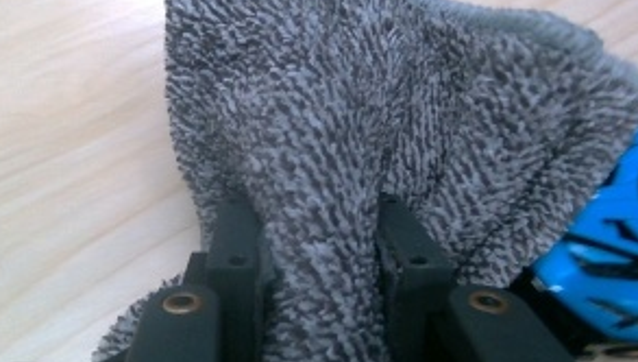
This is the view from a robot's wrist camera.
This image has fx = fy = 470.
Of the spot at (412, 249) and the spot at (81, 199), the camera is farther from the spot at (81, 199).
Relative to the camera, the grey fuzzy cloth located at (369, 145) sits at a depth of 3.6 inches.
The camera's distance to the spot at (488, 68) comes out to 4.0 inches.
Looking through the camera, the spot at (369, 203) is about 3.4 inches away.
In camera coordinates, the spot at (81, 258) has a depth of 4.7 inches.
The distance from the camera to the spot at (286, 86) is 3.7 inches.
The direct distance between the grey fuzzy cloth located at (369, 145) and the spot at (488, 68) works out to 1.2 inches.
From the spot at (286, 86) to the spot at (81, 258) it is 2.9 inches.
